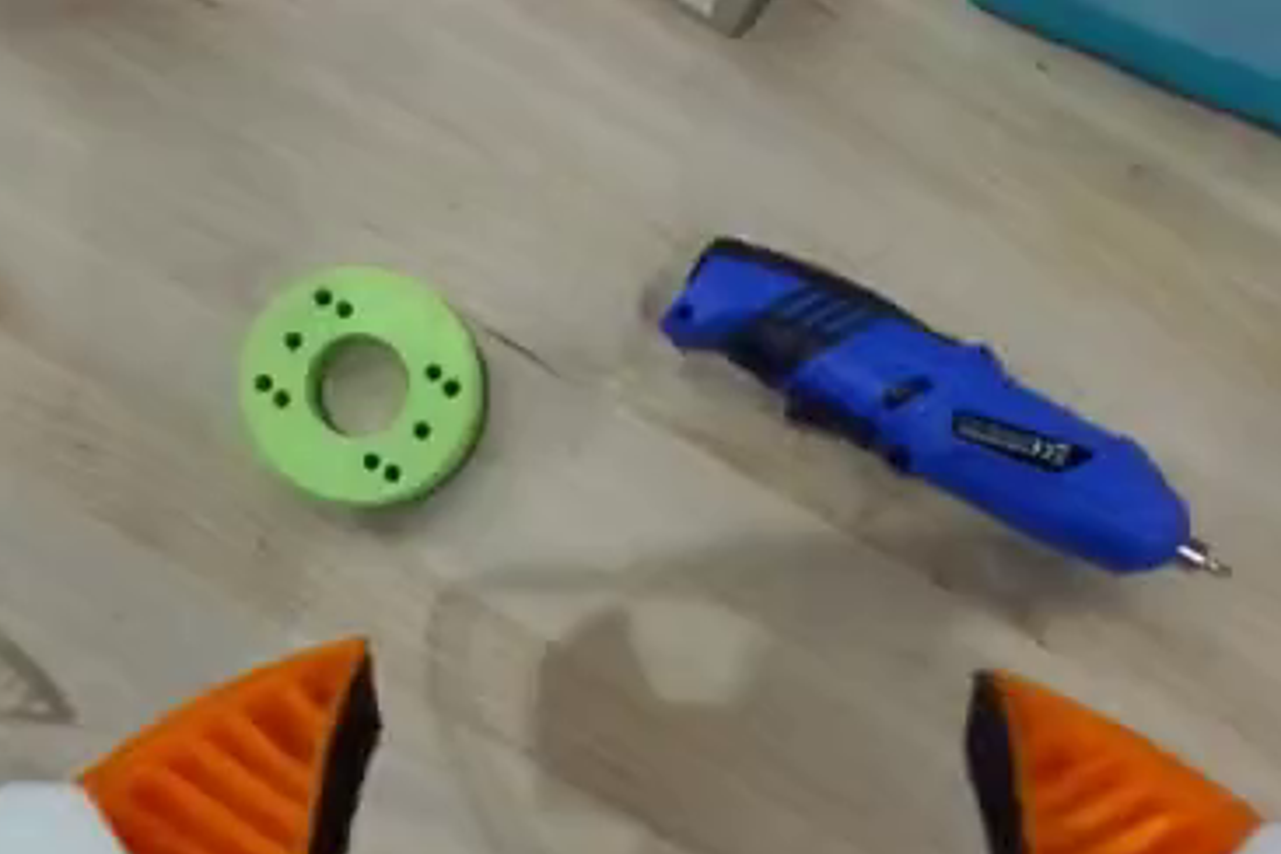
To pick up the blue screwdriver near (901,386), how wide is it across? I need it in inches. 1.9
